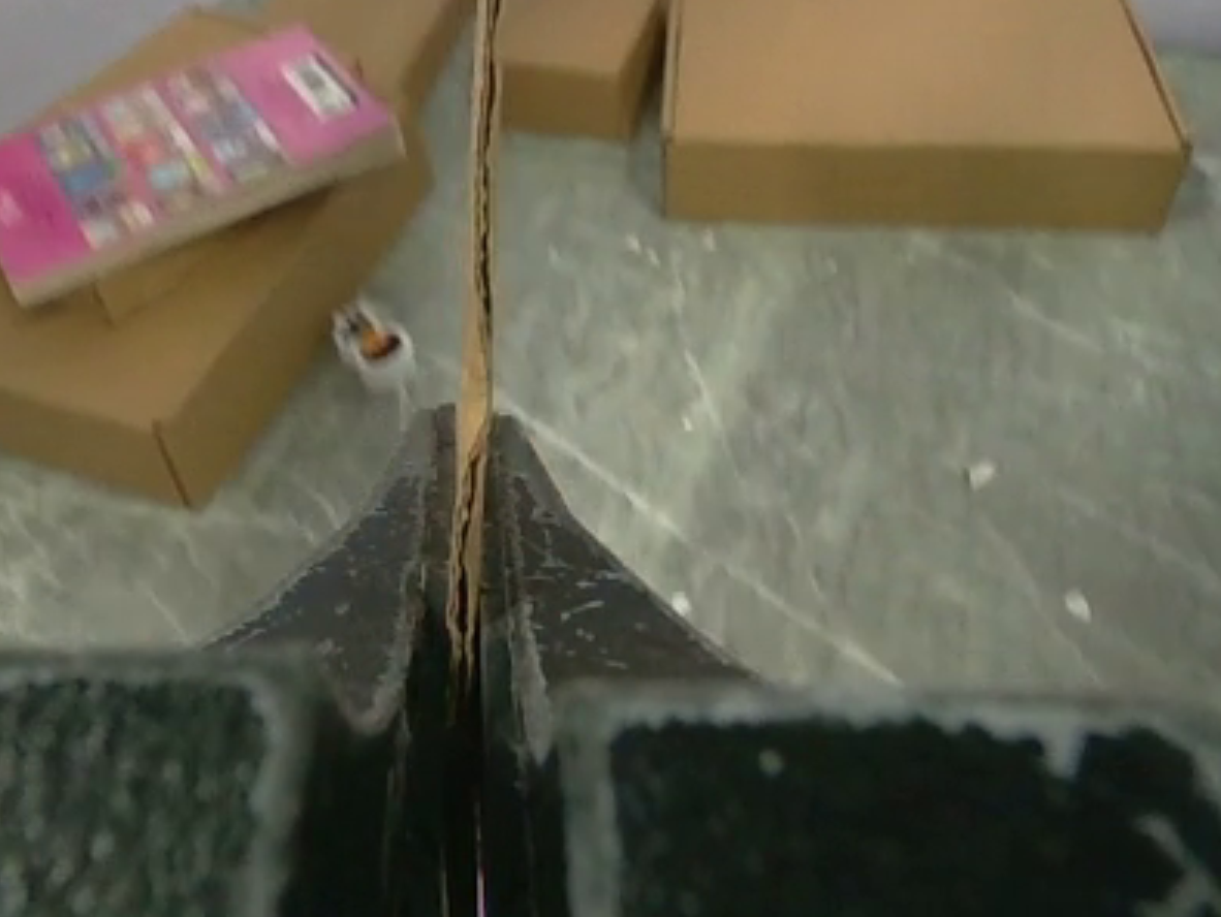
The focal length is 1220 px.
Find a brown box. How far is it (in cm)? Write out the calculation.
Pixel: (869, 94)
Opposite edges: (667, 97), (1169, 97)
Apparent span = 1169 - 667 = 502 px
True span ≈ 26.0 cm
Depth = focal length × true span / apparent span = 1220 × 26.0 / 502 = 63.2 cm
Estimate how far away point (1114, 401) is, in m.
0.56
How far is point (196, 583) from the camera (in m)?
0.54
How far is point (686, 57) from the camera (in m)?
0.69
